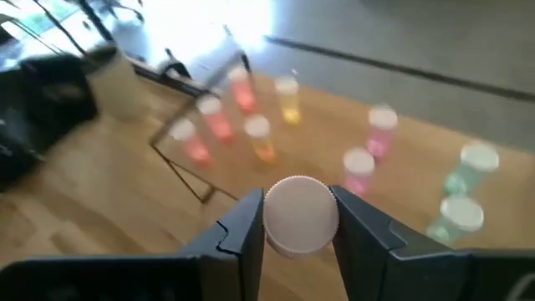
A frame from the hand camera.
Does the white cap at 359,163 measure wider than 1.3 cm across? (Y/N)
Y
